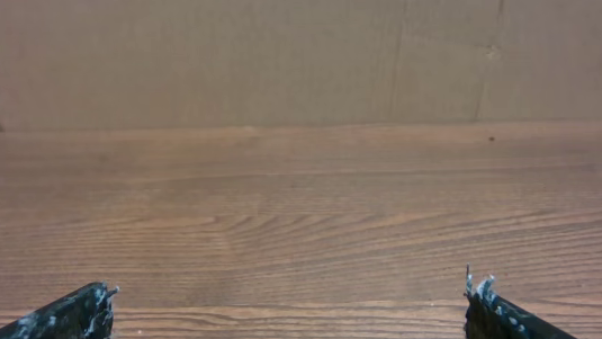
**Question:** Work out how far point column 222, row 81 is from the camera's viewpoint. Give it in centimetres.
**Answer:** It's about 58.7 centimetres away.

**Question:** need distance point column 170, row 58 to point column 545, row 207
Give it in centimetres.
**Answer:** Looks like 54.5 centimetres.

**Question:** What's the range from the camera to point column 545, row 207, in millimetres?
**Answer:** Looks like 405 millimetres.

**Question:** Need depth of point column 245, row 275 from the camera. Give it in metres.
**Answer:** Approximately 0.327 metres.

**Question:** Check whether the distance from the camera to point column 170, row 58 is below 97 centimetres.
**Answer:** yes

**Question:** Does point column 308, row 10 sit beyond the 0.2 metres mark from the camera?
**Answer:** yes

